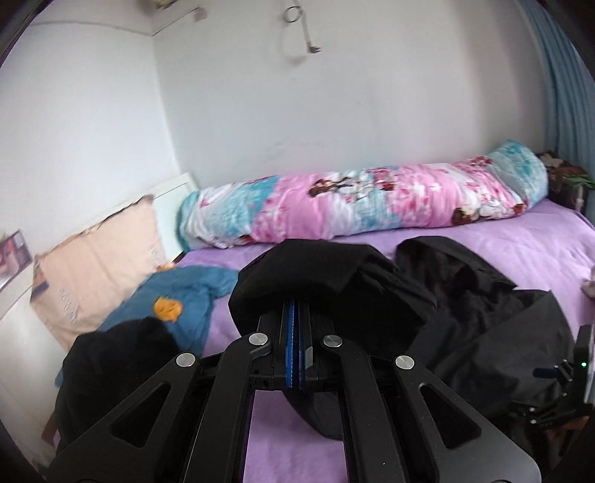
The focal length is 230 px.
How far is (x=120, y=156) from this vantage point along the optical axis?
2.932ft

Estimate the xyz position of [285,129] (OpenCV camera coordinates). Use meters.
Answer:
(-0.055, -0.661, 1.226)

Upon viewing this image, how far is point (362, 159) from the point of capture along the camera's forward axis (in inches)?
47.15

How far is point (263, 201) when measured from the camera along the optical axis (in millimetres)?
969

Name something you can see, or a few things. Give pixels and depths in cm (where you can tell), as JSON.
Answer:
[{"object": "black sleeve", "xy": [327, 286]}, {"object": "blue garment", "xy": [186, 297], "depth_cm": 66.2}, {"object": "peach pillow", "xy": [97, 268]}, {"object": "purple bed", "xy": [521, 245]}, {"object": "rolled floral quilt", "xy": [372, 201], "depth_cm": 85.0}]

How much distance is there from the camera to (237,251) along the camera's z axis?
3.365ft

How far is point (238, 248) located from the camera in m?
1.050

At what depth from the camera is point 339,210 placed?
872 millimetres

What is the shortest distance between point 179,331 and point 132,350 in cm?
19.3

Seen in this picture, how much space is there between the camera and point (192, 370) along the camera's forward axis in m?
0.062

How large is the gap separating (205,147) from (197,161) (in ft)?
0.410

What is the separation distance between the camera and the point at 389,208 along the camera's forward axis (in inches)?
32.81

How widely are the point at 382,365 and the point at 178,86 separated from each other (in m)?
1.745

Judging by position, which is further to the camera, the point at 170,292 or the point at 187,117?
the point at 187,117

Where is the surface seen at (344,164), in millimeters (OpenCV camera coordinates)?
(281, -446, 1236)

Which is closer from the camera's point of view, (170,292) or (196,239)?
(170,292)

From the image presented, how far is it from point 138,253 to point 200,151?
0.870 meters

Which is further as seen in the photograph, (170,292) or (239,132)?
(239,132)
